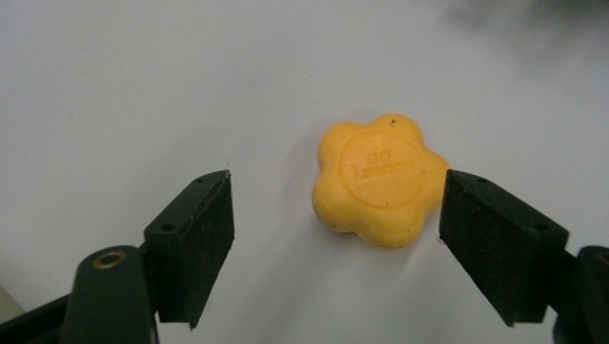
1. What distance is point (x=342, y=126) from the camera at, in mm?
approximately 148mm
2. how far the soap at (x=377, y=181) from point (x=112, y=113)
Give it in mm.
approximately 171mm
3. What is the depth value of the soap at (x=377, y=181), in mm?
approximately 134mm
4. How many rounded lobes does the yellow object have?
The yellow object has five rounded lobes.
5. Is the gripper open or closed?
The gripper is open.
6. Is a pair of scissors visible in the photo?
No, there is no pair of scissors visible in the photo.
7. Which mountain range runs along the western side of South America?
The Andes run along the western side of South America.
